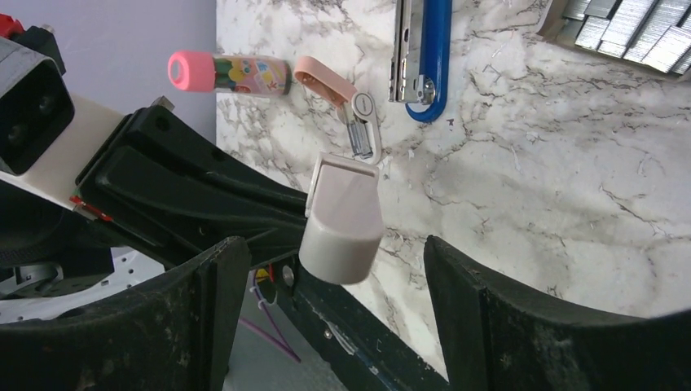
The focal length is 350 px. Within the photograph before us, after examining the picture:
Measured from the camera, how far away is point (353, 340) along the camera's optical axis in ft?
1.32

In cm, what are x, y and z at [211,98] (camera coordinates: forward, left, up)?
(69.0, 26.6, 19.5)

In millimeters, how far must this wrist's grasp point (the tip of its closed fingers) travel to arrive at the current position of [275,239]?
66

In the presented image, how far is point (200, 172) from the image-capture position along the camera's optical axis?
0.19 meters

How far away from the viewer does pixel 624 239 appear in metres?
0.19

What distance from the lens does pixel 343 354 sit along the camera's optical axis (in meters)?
0.42

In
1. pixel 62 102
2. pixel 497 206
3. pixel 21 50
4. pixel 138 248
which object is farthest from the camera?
pixel 497 206

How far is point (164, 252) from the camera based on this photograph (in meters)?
0.20

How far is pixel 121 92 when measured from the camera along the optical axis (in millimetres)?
602

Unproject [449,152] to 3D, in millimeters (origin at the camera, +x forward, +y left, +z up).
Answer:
(270, -78, 34)

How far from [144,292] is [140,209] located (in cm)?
10.7

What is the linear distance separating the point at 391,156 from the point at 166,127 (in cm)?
19.0

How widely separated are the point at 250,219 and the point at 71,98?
0.337 ft

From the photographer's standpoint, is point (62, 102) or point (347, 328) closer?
point (62, 102)

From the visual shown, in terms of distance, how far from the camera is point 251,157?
0.56 m

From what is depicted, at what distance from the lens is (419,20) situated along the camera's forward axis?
0.25 m

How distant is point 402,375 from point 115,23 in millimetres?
662

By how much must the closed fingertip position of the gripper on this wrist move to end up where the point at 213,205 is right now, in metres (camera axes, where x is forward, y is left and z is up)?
(0.034, 0.064, 0.015)

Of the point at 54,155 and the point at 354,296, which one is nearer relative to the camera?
the point at 54,155

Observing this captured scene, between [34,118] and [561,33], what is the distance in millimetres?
266

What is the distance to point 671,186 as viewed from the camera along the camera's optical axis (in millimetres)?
172

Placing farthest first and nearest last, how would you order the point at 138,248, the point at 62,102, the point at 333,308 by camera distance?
the point at 333,308
the point at 138,248
the point at 62,102

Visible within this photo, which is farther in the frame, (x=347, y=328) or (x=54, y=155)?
(x=347, y=328)

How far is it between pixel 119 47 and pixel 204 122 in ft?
0.60

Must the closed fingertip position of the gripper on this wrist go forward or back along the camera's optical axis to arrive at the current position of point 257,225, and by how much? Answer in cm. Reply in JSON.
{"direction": "forward", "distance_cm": 4.6}

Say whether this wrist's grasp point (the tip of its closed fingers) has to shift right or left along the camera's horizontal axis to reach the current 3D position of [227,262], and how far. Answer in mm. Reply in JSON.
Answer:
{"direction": "left", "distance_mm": 36}

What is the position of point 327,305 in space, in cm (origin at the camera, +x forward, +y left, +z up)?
(43.9, 2.5, -13.4)
